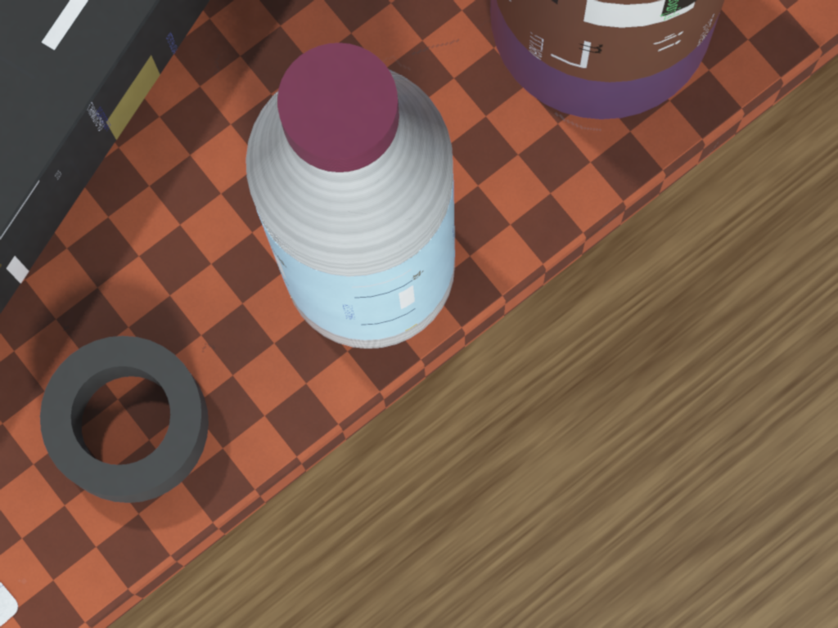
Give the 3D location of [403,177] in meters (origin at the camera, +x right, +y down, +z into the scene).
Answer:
(-0.004, -0.036, 0.542)

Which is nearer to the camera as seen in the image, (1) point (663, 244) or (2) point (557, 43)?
(2) point (557, 43)

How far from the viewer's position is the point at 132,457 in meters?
0.68

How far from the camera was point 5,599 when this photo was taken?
66.7 cm

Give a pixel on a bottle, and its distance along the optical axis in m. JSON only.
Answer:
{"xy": [356, 196], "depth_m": 0.537}

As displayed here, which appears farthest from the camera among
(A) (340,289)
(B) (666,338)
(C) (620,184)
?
(B) (666,338)

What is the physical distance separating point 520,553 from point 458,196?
2.394 ft

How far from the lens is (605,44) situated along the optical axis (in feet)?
2.04

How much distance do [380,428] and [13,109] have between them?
778mm

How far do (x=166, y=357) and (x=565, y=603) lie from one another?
76.4 cm

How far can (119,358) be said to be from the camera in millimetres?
664

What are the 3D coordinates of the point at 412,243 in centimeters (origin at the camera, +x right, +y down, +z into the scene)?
(-0.2, -1.9, 56.4)

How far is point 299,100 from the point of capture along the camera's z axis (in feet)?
1.68

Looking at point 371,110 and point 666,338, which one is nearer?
point 371,110

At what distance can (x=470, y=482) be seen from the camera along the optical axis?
4.600 ft

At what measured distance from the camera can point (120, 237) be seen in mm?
692

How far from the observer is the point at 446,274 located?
649mm

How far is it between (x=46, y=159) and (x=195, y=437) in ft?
0.33
